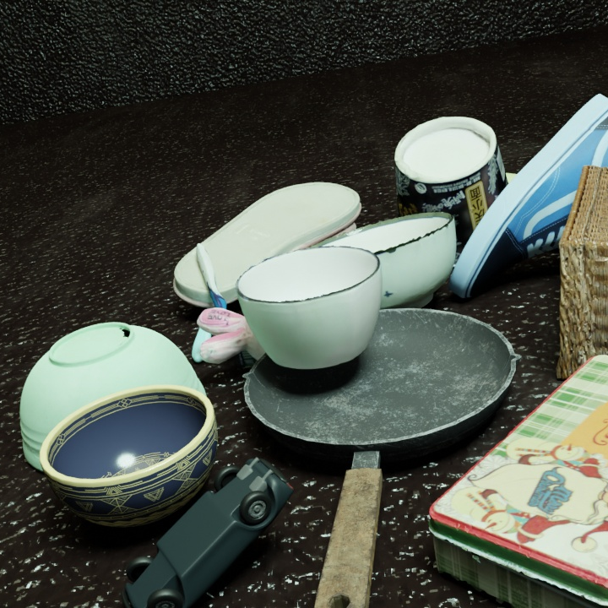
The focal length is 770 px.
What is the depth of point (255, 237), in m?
0.846
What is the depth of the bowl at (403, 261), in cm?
72.7
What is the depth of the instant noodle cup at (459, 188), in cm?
82.5
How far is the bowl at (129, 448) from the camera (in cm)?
51.2
